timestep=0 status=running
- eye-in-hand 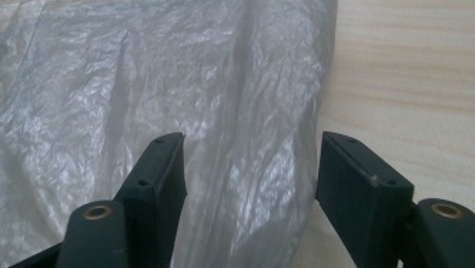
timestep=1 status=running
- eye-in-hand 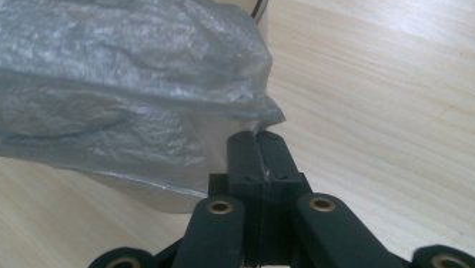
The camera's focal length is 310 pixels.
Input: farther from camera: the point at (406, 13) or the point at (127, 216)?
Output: point at (406, 13)
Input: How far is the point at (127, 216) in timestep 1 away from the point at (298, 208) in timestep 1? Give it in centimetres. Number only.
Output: 22.1
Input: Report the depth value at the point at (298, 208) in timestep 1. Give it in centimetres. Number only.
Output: 7.1
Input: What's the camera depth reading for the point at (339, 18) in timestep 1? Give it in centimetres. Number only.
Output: 32.2
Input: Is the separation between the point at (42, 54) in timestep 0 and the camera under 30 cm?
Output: yep
